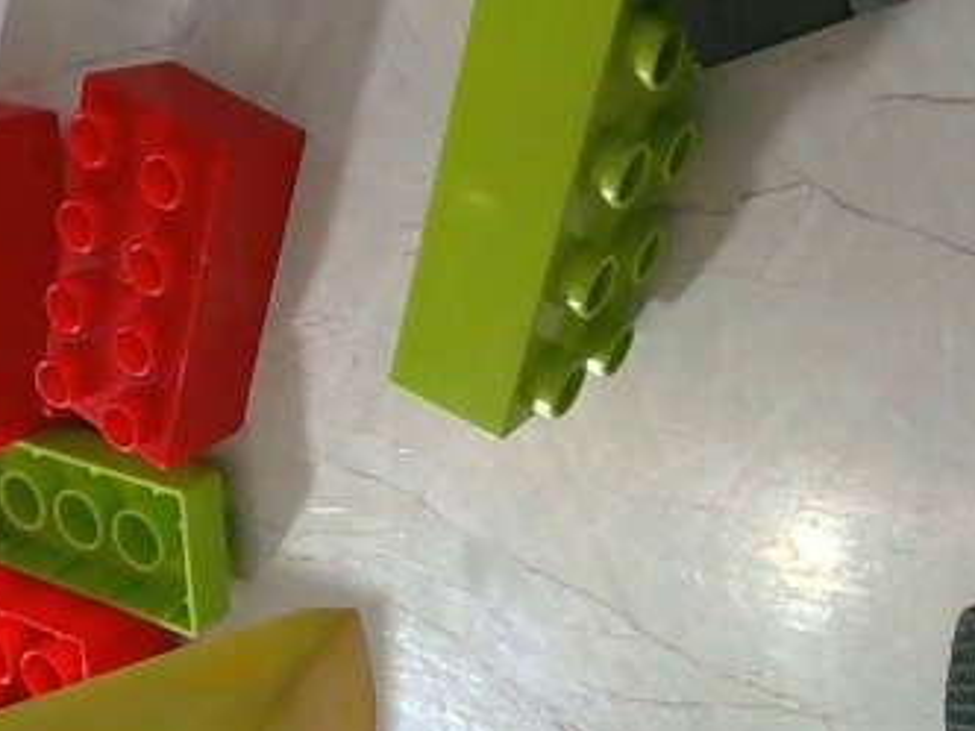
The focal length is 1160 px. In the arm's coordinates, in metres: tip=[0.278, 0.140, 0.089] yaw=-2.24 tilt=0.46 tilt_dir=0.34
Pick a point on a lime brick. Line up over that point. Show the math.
Lime brick: at (571, 136)
Spot straight below the gripper: (877, 369)
Offset right in the picture ≈ -0.031 m
Offset up in the picture ≈ 0.036 m
Picture right, in the arm's axes = (cos(yaw), sin(yaw)) = (cos(-2.24), sin(-2.24)) = (-0.620, -0.784)
Picture up, in the arm's axes = (-sin(yaw), cos(yaw)) = (0.784, -0.620)
Move = offset right × picture right + offset up × picture up = -0.031 × (-0.620, -0.784) + 0.036 × (0.784, -0.620) = (0.047, 0.002) m
New position = tip + move = (0.278, 0.140) + (0.047, 0.002) = (0.325, 0.142) m
Distance to move = √(0.047² + 0.002²) = 0.047 m
Lined up before moving (within 0.02 m)? 0.047 ≥ 0.02, so no
